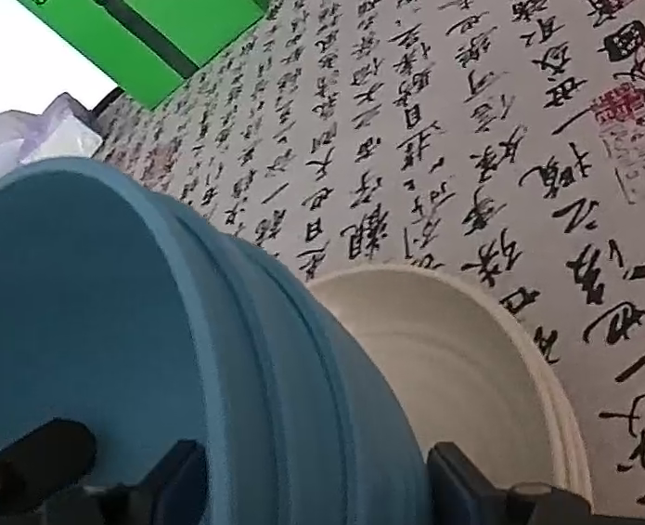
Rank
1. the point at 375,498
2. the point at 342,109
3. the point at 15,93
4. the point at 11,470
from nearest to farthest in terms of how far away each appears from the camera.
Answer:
the point at 375,498
the point at 11,470
the point at 342,109
the point at 15,93

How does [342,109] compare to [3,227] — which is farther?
[342,109]

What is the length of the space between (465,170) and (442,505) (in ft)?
0.681

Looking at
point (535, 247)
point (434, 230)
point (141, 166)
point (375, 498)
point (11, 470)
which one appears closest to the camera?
point (375, 498)

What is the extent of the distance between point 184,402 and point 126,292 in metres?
0.032

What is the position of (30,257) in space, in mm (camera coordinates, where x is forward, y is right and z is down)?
(168, -76, -2)

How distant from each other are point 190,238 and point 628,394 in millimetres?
146

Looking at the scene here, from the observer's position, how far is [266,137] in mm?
463

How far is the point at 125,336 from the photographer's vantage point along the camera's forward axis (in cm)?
17.5

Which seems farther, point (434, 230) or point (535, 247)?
point (434, 230)

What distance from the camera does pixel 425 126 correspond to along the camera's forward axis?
13.42 inches

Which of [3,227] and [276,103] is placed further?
[276,103]

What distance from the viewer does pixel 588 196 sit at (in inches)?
9.45

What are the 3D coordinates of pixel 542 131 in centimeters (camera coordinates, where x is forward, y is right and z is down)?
(27.9, 9.3, -5.6)

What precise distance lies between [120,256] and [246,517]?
98 millimetres

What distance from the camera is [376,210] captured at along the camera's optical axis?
329mm

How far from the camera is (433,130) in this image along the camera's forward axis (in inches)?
13.11

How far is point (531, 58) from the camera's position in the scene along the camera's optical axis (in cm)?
31.1

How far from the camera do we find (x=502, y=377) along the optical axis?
0.636 ft

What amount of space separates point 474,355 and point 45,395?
0.127 m

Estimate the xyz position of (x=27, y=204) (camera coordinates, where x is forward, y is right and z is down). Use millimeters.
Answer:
(154, -70, -14)

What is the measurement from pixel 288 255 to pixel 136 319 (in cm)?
19.3

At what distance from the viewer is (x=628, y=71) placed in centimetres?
26.1
